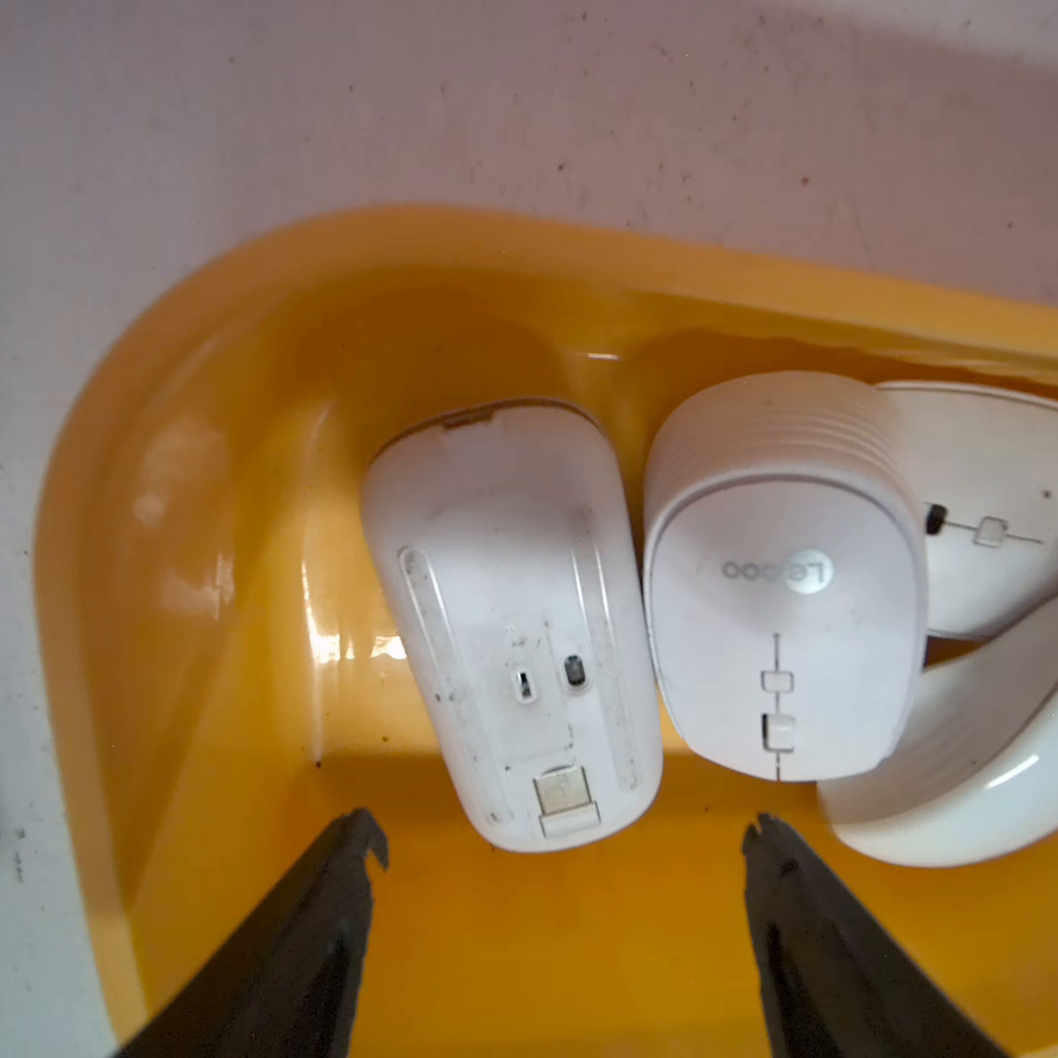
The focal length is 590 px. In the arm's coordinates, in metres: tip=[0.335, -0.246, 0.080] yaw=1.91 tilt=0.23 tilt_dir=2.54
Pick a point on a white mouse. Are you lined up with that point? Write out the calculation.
White mouse: pixel (1039, 718)
Where the gripper would land: (527, 710)
Offset right in the image ≈ 0.114 m
Offset up in the image ≈ -0.005 m
Image right, in the arm's axes = (cos(yaw), sin(yaw)) = (cos(1.91), sin(1.91)) = (-0.333, 0.943)
Image up, in the arm's axes = (-sin(yaw), cos(yaw)) = (-0.943, -0.333)
Move = offset right * image right + offset up * image up = 0.114 * (-0.333, 0.943) + (-0.005) * (-0.943, -0.333) = (-0.033, 0.109) m
Target = tip + move = (0.335, -0.246) + (-0.033, 0.109) = (0.302, -0.137) m
Length of the move = sqrt((-0.033)^2 + 0.109^2) = 0.114 m
Lined up (within 0.02 m)? 0.114 >= 0.02, so no
